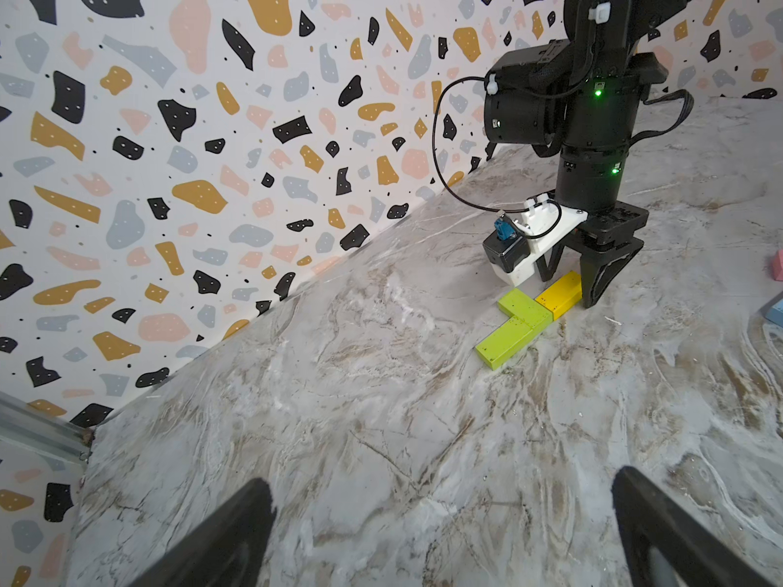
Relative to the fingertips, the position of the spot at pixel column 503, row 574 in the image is lower.
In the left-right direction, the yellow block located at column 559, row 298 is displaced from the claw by 0.147m to the right.
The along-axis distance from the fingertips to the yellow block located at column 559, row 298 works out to 0.277m.
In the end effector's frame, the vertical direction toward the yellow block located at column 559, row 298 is down.
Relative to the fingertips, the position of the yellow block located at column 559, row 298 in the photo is higher.
